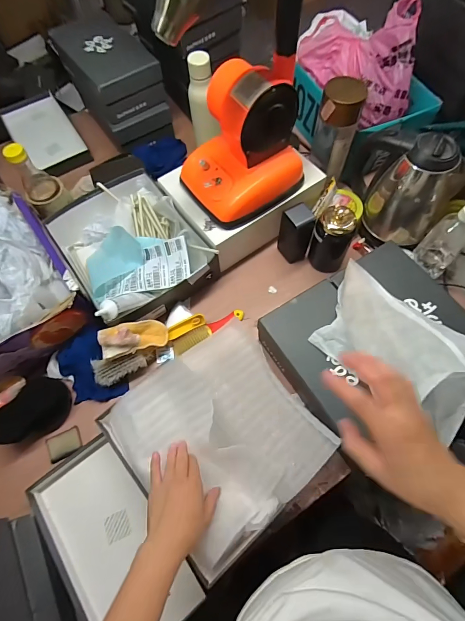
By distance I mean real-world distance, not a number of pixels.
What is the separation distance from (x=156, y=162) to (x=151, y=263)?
1.001ft

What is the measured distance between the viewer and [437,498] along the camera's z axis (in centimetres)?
28.3

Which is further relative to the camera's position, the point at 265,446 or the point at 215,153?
the point at 215,153

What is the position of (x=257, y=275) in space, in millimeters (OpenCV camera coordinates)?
(57, -80, 757)

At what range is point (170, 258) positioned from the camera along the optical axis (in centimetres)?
70.2

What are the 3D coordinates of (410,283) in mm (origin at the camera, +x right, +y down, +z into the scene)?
(325, -49, 603)

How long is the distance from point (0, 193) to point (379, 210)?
2.558 ft

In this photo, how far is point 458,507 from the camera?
276mm

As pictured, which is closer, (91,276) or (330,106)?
(330,106)

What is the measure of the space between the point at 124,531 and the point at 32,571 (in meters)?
0.130

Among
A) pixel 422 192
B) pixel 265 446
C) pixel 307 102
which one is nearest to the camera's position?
pixel 265 446

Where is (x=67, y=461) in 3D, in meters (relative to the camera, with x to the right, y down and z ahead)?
(-0.294, 0.268, 0.587)

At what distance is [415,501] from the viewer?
29.5 centimetres

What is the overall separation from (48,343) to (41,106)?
0.785 m

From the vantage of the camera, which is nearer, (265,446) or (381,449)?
(381,449)

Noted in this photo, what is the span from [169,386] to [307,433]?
232 mm

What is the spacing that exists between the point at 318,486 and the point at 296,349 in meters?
0.236

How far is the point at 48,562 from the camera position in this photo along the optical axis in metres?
0.500

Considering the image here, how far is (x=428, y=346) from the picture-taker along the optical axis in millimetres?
412

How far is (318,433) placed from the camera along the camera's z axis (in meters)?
0.513

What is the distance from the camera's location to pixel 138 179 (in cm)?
77.9

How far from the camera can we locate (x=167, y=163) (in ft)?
2.779

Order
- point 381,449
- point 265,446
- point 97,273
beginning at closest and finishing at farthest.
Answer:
point 381,449
point 265,446
point 97,273
